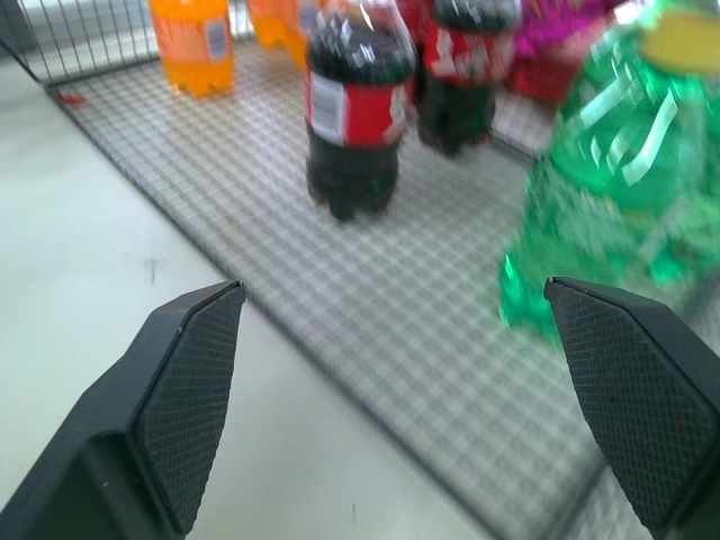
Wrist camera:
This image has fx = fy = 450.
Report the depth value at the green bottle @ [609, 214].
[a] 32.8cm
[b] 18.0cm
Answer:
b
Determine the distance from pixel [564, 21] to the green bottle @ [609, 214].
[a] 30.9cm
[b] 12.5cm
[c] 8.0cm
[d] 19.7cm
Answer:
a
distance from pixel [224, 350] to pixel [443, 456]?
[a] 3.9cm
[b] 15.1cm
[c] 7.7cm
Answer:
b
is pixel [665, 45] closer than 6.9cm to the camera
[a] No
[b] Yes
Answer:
a
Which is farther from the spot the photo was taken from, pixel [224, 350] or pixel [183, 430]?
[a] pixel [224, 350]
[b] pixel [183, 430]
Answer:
a
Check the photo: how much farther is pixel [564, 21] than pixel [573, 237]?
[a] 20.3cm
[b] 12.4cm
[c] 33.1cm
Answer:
a
